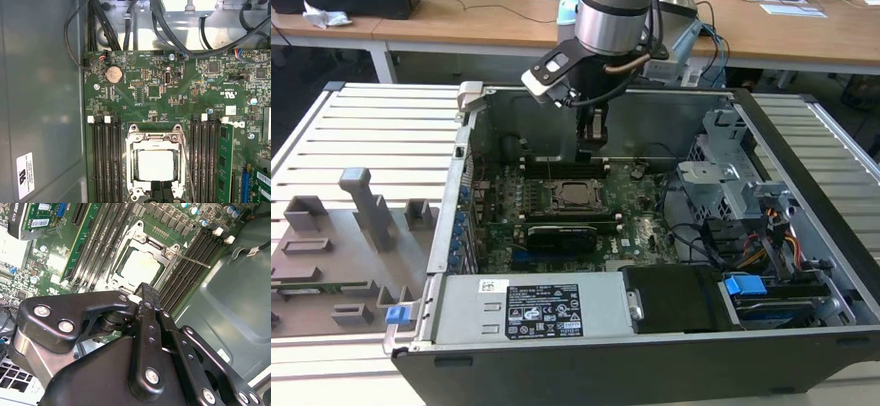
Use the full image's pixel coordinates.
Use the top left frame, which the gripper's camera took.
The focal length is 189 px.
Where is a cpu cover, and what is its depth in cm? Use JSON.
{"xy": [154, 141], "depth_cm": 23.5}
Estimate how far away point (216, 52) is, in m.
0.222
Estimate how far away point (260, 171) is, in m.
0.206
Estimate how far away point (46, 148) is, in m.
0.162
